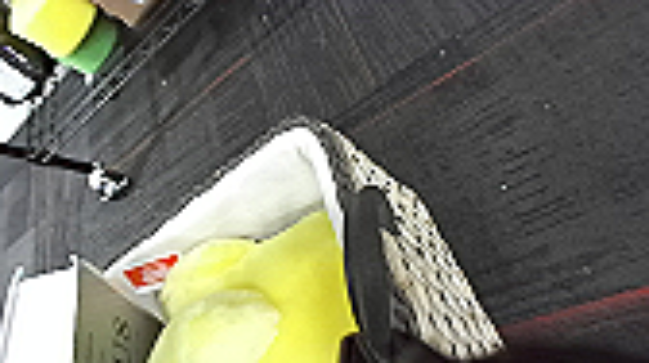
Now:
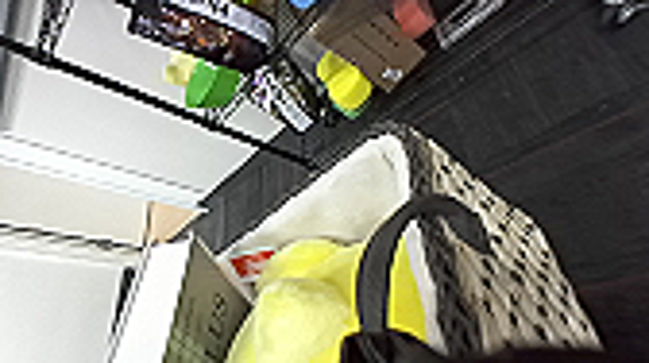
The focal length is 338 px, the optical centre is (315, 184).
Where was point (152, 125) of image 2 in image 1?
out of view
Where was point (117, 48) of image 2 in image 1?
out of view
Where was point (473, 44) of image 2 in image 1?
out of view
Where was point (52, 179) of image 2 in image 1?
out of view
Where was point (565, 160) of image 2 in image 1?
[397, 131]
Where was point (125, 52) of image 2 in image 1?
out of view
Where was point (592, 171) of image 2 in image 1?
[426, 145]
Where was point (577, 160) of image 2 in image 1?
[409, 131]
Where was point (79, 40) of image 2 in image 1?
out of view
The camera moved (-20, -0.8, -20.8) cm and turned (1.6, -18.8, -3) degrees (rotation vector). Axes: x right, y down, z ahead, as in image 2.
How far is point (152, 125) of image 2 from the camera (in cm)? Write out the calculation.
Same point in image 1: out of view, so can't triangulate
Depth by eye ≈ 87.3 cm
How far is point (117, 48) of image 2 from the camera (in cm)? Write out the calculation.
Same point in image 1: out of view, so can't triangulate
Depth by eye ≈ 66.6 cm
